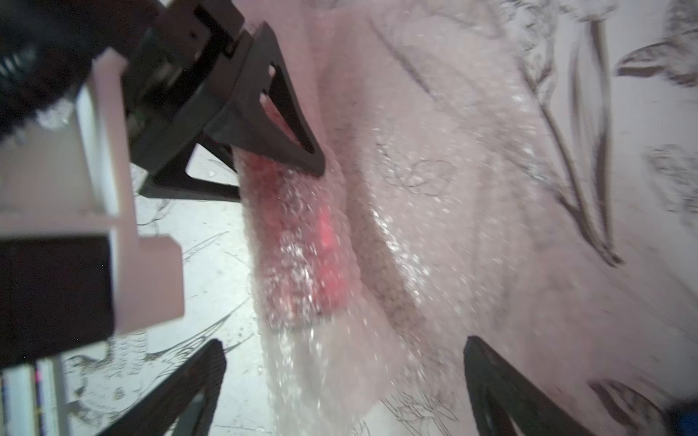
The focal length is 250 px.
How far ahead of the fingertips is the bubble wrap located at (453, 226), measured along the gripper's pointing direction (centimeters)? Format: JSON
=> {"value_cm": 10.5}
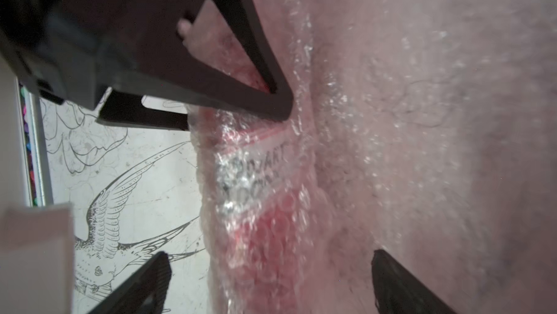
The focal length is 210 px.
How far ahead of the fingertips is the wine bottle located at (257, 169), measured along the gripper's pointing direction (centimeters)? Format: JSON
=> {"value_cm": 2.7}
